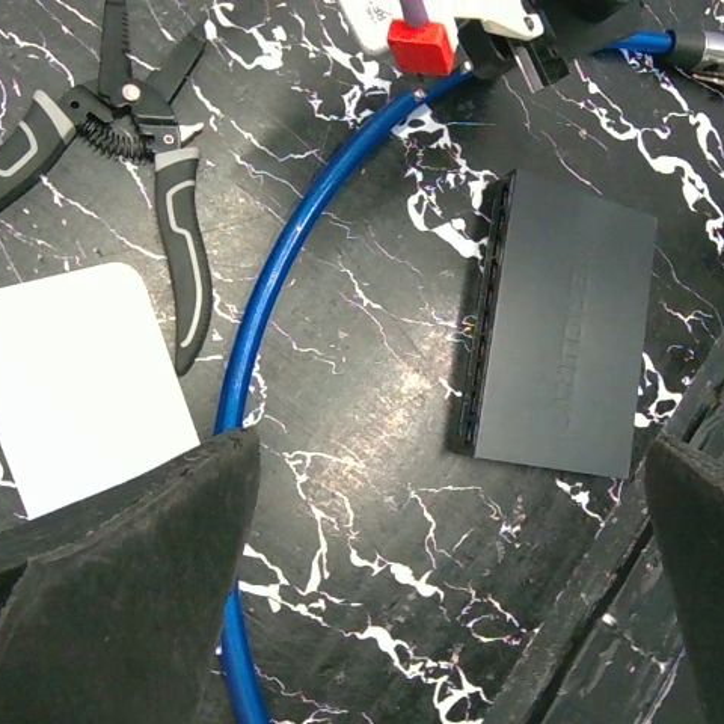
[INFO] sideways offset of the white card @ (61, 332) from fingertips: 161 mm to the left.
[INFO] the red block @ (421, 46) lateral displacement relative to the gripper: 10 mm to the left.
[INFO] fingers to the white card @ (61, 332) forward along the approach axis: 99 mm.
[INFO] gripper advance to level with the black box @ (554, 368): 148 mm.
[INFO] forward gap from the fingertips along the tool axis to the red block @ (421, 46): 136 mm.
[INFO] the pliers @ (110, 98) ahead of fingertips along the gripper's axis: 197 mm.
